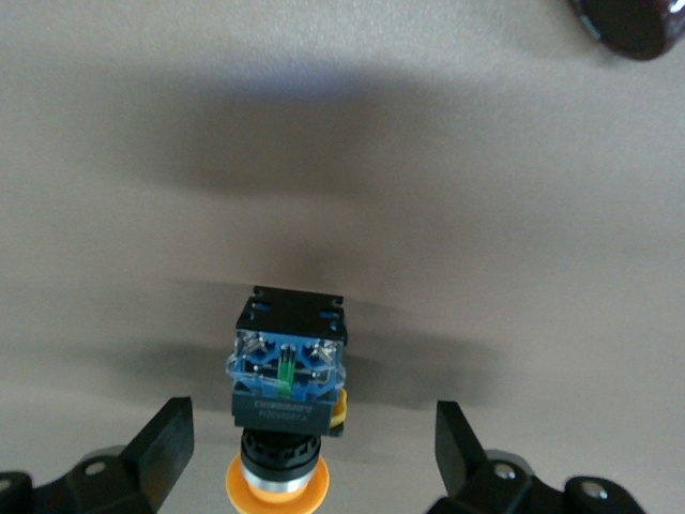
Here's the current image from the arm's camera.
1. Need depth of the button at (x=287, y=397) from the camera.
0.132m
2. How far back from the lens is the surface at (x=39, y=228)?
0.137m
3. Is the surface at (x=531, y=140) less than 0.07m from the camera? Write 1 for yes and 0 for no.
0
